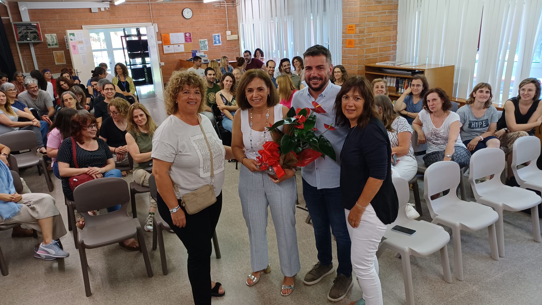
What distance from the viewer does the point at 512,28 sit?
4879 millimetres

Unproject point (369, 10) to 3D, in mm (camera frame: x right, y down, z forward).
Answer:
(1706, -2471, 5984)

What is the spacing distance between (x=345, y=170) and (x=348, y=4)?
5.09 metres

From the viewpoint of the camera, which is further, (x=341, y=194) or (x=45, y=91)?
(x=45, y=91)

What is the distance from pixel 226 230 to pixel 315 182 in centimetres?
160

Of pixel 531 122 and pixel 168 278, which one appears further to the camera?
pixel 531 122

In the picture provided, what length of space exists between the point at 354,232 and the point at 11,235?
3.65 metres

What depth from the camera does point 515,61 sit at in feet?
16.3

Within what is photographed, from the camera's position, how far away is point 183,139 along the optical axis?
199cm

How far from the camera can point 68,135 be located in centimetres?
367

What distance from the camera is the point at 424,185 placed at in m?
2.68

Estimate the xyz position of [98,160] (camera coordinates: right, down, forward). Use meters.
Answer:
(-1.68, 0.07, 3.36)

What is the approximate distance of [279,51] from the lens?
10.1 metres

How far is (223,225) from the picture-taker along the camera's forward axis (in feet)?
12.0

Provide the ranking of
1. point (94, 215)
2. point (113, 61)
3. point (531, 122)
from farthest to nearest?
point (113, 61) > point (531, 122) > point (94, 215)

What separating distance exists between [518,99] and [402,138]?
1.96m

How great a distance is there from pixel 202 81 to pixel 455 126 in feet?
8.89

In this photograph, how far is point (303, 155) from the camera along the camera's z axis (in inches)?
82.8

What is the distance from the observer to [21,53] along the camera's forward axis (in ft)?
31.8

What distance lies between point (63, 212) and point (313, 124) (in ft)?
11.6

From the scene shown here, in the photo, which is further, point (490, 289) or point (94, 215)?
point (94, 215)

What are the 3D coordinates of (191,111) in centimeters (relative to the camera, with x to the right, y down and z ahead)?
(-47, -25, 205)

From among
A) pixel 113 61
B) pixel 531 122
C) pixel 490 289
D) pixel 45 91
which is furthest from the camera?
pixel 113 61
